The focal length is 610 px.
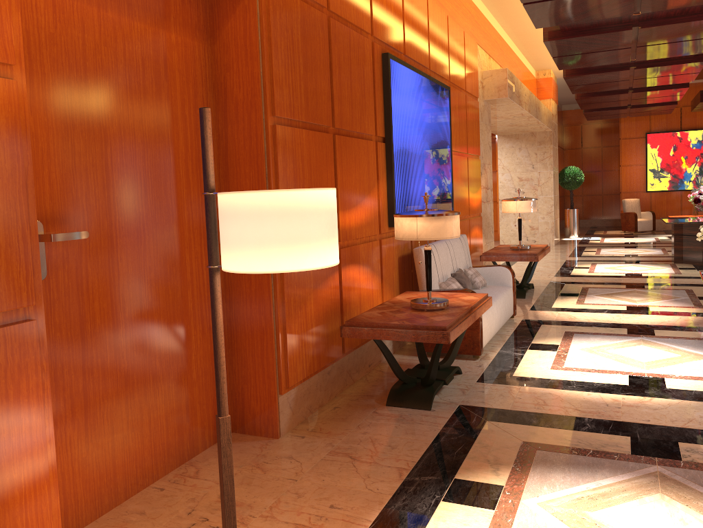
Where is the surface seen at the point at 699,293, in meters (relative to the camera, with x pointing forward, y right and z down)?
(7.62, 4.36, 0.68)

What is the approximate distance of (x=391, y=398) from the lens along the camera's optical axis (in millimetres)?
4093

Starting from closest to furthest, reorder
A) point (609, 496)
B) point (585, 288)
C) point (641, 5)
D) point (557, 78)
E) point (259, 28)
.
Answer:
point (609, 496) < point (259, 28) < point (641, 5) < point (585, 288) < point (557, 78)

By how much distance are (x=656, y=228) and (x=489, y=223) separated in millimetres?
11073

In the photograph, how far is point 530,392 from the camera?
166 inches

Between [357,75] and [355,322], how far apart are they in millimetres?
1900

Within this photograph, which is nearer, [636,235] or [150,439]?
[150,439]

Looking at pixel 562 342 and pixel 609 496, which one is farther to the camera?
pixel 562 342

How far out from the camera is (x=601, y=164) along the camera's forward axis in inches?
806

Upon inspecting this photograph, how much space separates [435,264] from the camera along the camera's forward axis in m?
5.45

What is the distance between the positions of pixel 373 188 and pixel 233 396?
2.00 metres

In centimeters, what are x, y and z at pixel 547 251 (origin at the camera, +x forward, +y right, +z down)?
(830, 268, 17)

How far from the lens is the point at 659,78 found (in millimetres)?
11032

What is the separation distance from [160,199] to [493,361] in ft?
10.2

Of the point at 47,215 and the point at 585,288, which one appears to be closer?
the point at 47,215

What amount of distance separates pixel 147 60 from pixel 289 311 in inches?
62.5

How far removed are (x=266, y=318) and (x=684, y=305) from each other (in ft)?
18.0

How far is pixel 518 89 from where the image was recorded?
9783 millimetres

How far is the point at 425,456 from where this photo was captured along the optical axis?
327 cm

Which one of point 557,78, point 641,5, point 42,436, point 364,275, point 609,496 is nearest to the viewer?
point 42,436

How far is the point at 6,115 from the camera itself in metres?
1.97

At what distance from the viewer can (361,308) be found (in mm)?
4626

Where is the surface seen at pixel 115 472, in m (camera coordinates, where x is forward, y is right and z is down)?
(2.87, -1.11, 1.10)
